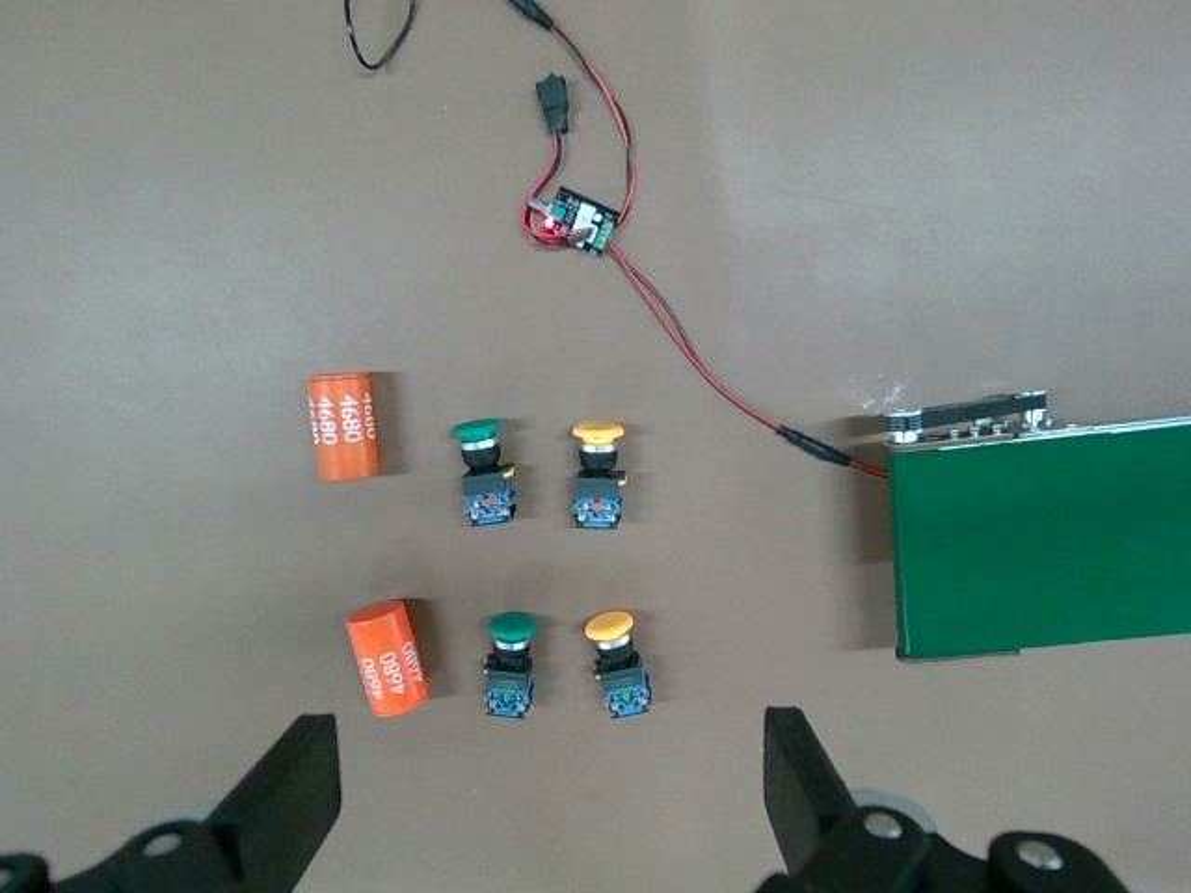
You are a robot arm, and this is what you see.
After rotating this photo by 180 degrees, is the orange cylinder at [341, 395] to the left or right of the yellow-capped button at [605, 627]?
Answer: right
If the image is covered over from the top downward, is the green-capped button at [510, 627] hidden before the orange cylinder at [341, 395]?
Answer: no
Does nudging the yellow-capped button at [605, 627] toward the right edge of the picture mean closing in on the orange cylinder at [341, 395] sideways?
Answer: no
